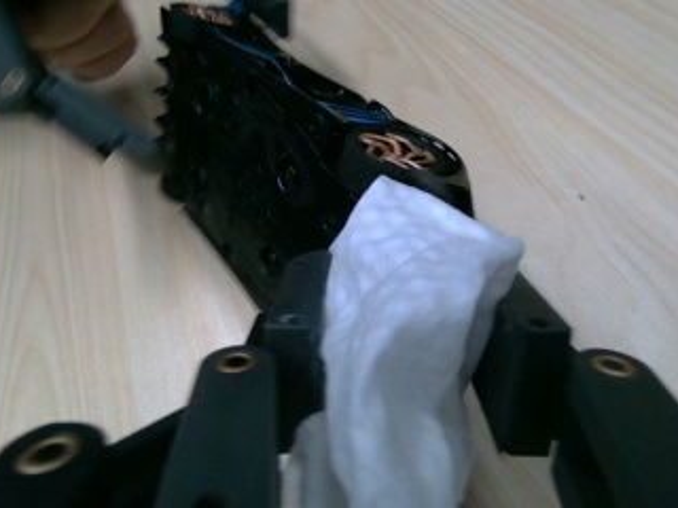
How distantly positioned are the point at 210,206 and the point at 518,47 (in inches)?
5.76

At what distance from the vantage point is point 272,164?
0.120 meters

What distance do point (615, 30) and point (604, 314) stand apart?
5.20 inches

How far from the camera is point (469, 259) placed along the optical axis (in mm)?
77

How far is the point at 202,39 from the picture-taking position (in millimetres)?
131

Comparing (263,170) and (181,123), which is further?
(181,123)

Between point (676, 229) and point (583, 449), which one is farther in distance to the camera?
point (676, 229)

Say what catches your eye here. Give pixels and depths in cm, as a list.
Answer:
- white wipe (412, 318): 7.1 cm

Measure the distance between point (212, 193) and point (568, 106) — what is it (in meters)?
0.134

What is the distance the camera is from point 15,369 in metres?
0.169

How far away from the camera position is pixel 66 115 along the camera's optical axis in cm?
13.7

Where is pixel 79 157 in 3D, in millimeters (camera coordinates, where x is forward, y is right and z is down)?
(237, -133, -49)

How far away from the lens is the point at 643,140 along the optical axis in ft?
0.499

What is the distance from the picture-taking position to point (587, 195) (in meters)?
0.146

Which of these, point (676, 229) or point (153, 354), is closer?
point (676, 229)

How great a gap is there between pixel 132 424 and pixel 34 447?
96 millimetres

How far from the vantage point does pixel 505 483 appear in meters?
0.108

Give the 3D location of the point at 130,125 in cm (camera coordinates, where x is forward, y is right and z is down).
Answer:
(13.9, -6.2, -3.8)
